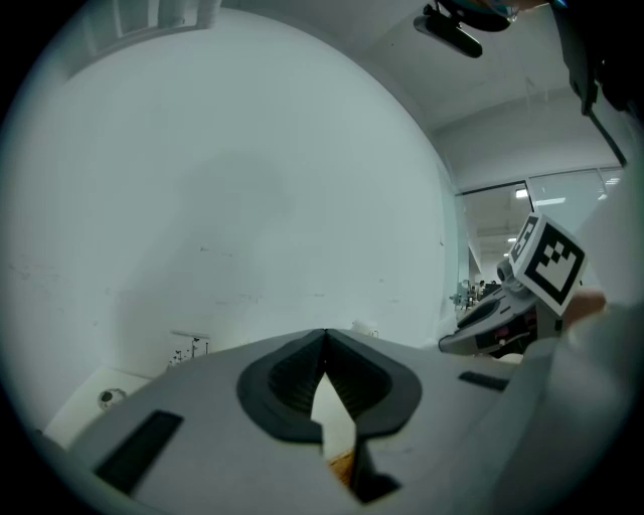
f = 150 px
Who's farther from the camera here, the spot at pixel <248, 167> or the spot at pixel <344, 245>? -> the spot at pixel <344, 245>
Can you tell how far the spot at pixel <215, 237> is from the camera? -> approx. 27.5 centimeters
Give me the depth of the spot at pixel <410, 311>. -> approx. 64.9 centimeters
What depth does the camera see the spot at pixel <361, 223> at? -> approx. 49.3 centimeters
Is the camera more than 100 centimeters away from the spot at pixel <394, 191>? -> no
How far away from the viewer does the spot at pixel <215, 335> sit? -> approx. 25.9 centimeters
Estimate the true distance between the spot at pixel <215, 335> and the spot at pixel <215, 237>. -> approx. 20.6 centimeters
